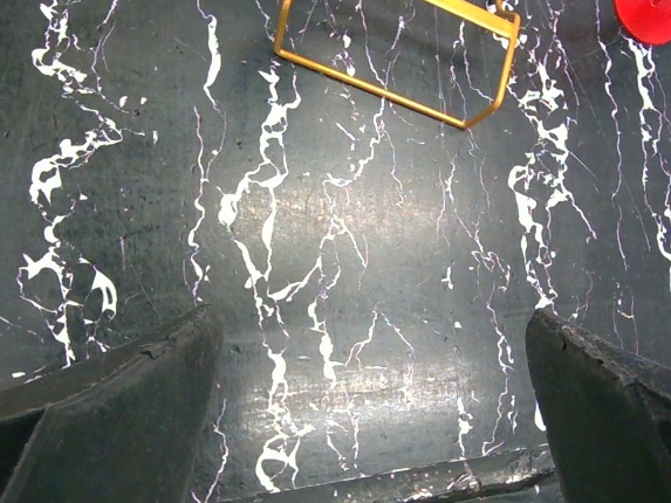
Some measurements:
1. What's the camera's distance to point x=301, y=362? Report lengths in centimeters. Digits only.
33.8
2. How far from the camera would you say point x=611, y=436 is? Report lengths in centimeters. Digits only.
9.0
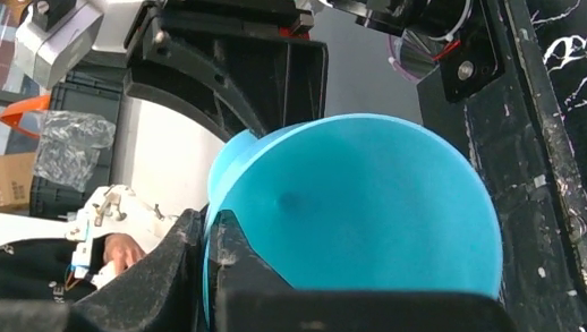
3. What's the camera's distance to point x=585, y=169? Report lengths in centimeters. Digits only.
41.0
4. How far from the camera would you say point x=94, y=116 is? Report lengths in centimeters. Digits only.
221.9
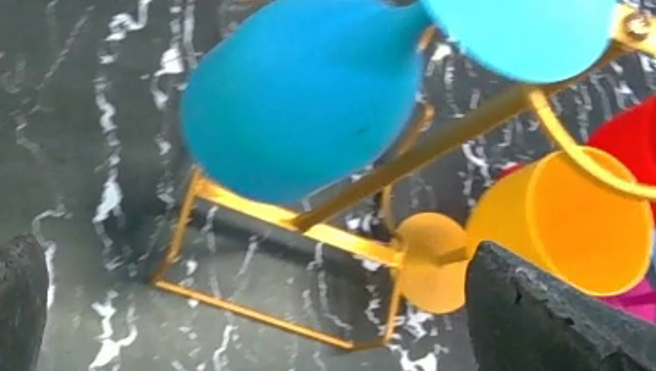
5. What's the camera's distance to point x=408, y=269? Report lengths in centimeters. Digits only.
56.0
6. How far from the camera would you say point x=646, y=326 is? Report lengths in centimeters. Digits only.
10.2
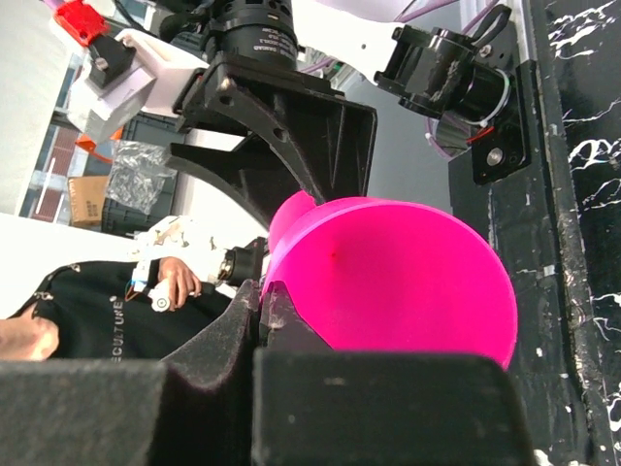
7. What's the camera's distance to point x=226, y=25? Report lengths in centimeters. Digits only.
26.1
8. How far from the camera would you say point x=104, y=195 is? Report lengths in centimeters. Digits only.
220.9
